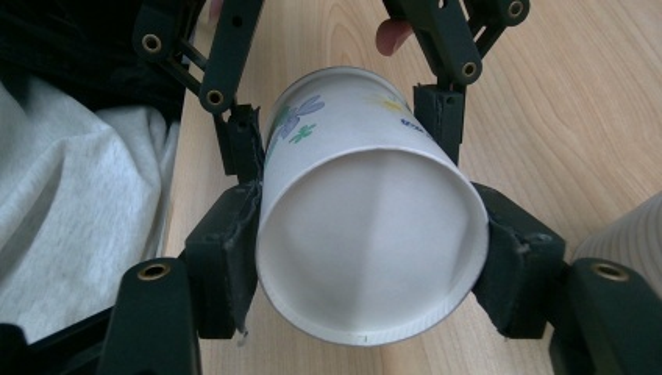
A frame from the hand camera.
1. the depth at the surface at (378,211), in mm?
Around 71 mm.
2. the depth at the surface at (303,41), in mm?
Around 278 mm.
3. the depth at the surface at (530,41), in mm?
Around 253 mm.
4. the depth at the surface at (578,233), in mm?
Around 178 mm.
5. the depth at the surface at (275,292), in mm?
Around 76 mm.
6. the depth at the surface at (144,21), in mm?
Around 95 mm.
